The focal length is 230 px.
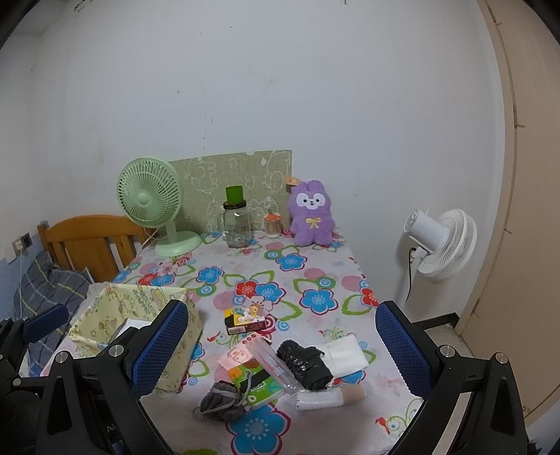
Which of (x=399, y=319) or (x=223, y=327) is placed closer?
(x=399, y=319)

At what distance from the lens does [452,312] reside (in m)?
1.049

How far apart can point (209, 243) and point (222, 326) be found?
39.6 centimetres

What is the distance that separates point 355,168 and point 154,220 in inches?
26.83

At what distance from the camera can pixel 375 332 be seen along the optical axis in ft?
1.154

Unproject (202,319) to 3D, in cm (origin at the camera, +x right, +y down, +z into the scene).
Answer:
(-15.7, 18.4, 41.1)

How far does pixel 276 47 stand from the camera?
58.9 centimetres

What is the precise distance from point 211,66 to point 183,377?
0.869m

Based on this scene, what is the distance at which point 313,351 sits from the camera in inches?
10.99

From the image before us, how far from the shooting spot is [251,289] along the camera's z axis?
1.649ft

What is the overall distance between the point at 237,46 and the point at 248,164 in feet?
1.451

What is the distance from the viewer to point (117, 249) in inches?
33.33

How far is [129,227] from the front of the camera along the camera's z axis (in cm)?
78.8

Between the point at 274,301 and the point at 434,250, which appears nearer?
the point at 274,301

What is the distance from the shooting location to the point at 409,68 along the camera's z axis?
58.9 centimetres

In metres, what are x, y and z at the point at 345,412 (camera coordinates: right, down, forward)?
(0.089, 0.249, 0.220)

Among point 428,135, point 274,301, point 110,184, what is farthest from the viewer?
point 110,184

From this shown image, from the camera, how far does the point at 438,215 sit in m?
0.809

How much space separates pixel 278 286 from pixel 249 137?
498mm

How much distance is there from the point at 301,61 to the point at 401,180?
0.565 meters

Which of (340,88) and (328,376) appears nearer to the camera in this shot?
(328,376)

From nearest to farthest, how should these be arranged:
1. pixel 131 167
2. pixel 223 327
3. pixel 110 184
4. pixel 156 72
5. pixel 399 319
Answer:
pixel 399 319 < pixel 223 327 < pixel 131 167 < pixel 156 72 < pixel 110 184

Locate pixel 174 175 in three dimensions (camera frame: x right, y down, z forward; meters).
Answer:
(-0.289, -0.146, 0.563)
